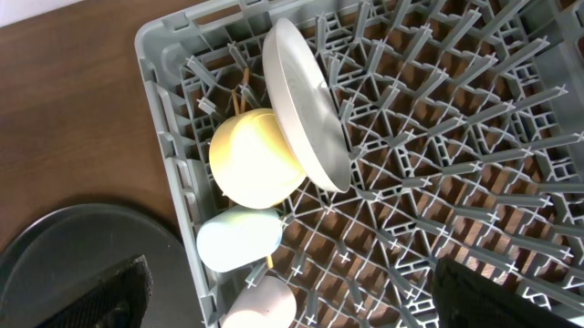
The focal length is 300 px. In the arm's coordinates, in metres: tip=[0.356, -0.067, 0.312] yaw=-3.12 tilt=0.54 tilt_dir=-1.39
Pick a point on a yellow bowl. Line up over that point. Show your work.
Yellow bowl: at (256, 169)
Where the gripper would land: (312, 212)
Offset right in the picture ≈ -0.056 m
Offset up in the picture ≈ 0.051 m
Picture right, in the arm's axes = (cos(yaw), sin(yaw)) = (cos(-3.12), sin(-3.12)) = (-1.000, -0.022)
Picture up, in the arm's axes = (-sin(yaw), cos(yaw)) = (0.022, -1.000)
Move = offset right × picture right + offset up × picture up = -0.056 × (-1.000, -0.022) + 0.051 × (0.022, -1.000) = (0.057, -0.050) m
New position = tip + move = (0.356, -0.067) + (0.057, -0.050) = (0.413, -0.117) m
Length of the move = √(0.057² + (-0.050)²) = 0.076 m
Already lined up (within 0.02 m)? 0.076 ≥ 0.02, so no
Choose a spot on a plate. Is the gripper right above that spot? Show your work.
Plate: at (288, 92)
Where the gripper would land: (312, 212)
Offset right in the picture ≈ -0.013 m
Offset up in the picture ≈ 0.101 m
Picture right, in the arm's axes = (cos(yaw), sin(yaw)) = (cos(-3.12), sin(-3.12)) = (-1.000, -0.022)
Picture up, in the arm's axes = (-sin(yaw), cos(yaw)) = (0.022, -1.000)
Move = offset right × picture right + offset up × picture up = -0.013 × (-1.000, -0.022) + 0.101 × (0.022, -1.000) = (0.015, -0.101) m
New position = tip + move = (0.356, -0.067) + (0.015, -0.101) = (0.371, -0.168) m
Length of the move = √(0.015² + (-0.101)²) = 0.102 m
Lined up (within 0.02 m)? 0.102 ≥ 0.02, so no
